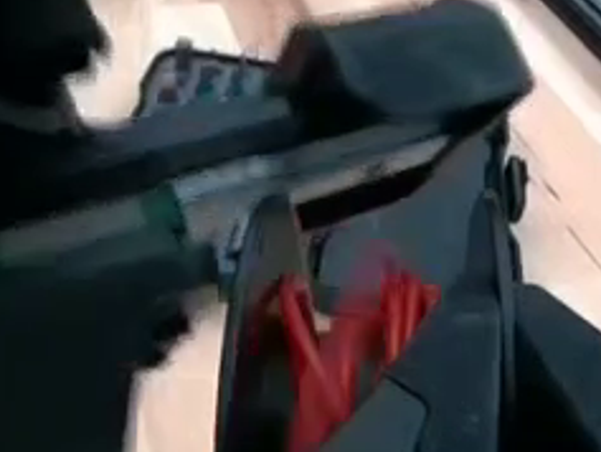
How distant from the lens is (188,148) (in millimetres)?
116

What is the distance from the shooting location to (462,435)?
0.212 ft

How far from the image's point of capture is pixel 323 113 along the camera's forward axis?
0.117m

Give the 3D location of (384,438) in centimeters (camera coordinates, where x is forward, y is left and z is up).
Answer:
(6.5, -0.7, -1.6)

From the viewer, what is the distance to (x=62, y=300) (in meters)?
0.096

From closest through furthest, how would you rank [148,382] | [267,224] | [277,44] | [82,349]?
[82,349], [267,224], [148,382], [277,44]

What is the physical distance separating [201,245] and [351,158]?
0.028 metres

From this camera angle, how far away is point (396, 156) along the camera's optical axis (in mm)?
123

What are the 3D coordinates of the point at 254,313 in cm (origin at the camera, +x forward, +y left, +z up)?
(11.3, 0.6, -1.2)

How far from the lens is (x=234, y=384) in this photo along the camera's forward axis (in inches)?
4.38

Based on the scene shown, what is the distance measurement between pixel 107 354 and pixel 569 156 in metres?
0.376

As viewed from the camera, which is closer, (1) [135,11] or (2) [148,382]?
(2) [148,382]

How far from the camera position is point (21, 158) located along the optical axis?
0.111 m

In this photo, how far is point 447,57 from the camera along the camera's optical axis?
11.5 cm

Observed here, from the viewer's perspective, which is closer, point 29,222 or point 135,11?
point 29,222

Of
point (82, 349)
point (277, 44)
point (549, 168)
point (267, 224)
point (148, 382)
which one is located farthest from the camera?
point (277, 44)

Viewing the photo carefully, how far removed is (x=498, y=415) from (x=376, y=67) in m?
0.056

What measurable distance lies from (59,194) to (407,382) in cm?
5.8

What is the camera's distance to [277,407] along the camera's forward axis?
0.367 ft

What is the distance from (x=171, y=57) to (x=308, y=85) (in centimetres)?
33.5

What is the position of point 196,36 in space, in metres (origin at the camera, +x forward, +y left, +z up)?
(0.491, 0.060, 0.112)
